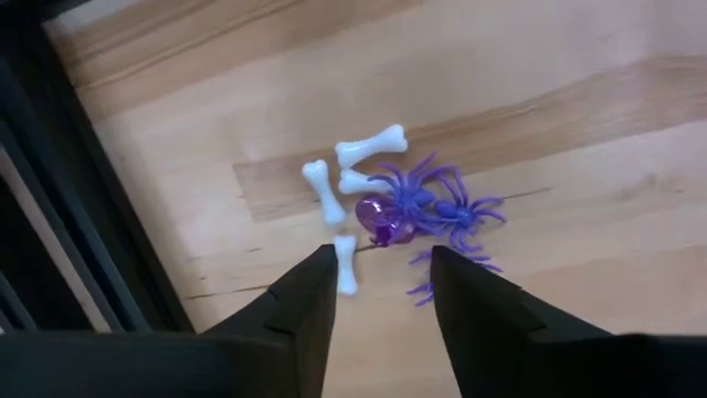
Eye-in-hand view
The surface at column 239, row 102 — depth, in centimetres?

Approximately 12.6 centimetres.

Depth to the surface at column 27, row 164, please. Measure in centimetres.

It's 12.8 centimetres away.

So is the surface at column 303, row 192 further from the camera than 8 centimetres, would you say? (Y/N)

Y

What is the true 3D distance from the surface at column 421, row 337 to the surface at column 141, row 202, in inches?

About 5.1 inches.

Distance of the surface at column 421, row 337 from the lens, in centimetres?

That's 15.0 centimetres.

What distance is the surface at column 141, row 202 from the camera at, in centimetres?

It's about 14.6 centimetres away.

